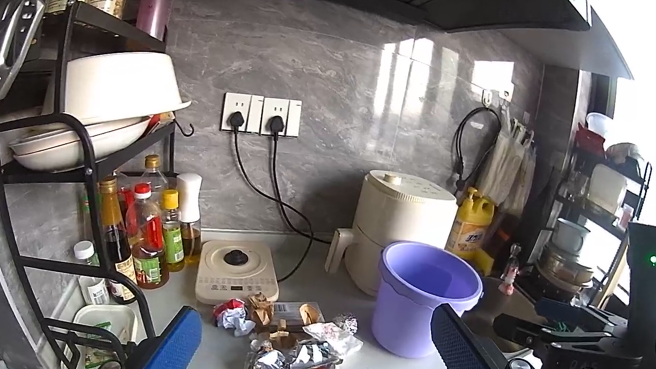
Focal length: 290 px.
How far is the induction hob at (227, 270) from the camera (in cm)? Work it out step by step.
Actual size ≈ 16.8 cm
Opposite edges: (197, 273), (273, 268)
Apparent size = √((273 - 197)² + (273 - 268)²) = 76 px
Depth = focal length × actual size / apparent size = 290 × 16.8 / 76 = 64.1 cm
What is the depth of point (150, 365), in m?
0.073
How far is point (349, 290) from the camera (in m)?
0.659
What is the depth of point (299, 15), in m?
0.523
